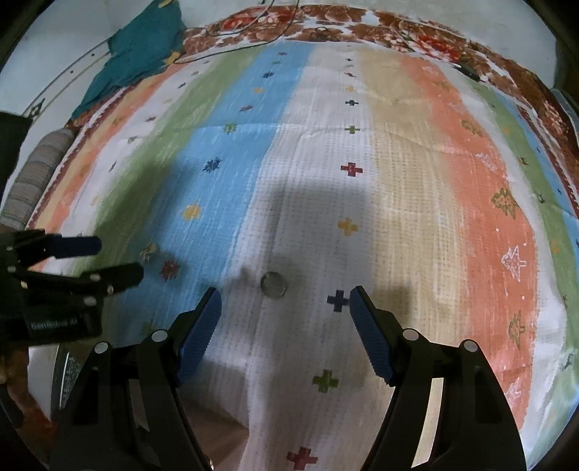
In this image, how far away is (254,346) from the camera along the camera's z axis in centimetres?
13.8

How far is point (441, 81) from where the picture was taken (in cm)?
28.7

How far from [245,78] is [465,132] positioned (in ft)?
1.19

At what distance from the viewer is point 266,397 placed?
0.392 feet

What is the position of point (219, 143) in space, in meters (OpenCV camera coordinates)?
(-0.080, -0.108, 0.234)

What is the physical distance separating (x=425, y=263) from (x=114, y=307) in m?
0.28

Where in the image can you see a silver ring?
[273, 284]

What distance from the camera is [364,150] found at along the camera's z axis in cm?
20.0

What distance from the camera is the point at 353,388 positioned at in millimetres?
113

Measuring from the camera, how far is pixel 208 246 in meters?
0.18

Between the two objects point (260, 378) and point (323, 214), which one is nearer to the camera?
point (260, 378)

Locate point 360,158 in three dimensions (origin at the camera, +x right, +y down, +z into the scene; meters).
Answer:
(0.068, -0.075, 0.196)

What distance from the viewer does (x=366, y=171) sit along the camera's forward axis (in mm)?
188

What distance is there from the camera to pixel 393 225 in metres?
0.17

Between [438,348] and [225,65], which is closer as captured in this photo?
[438,348]

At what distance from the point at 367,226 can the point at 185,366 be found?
152mm

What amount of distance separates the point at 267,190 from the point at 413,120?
0.21m

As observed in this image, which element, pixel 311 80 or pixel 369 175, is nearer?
pixel 369 175
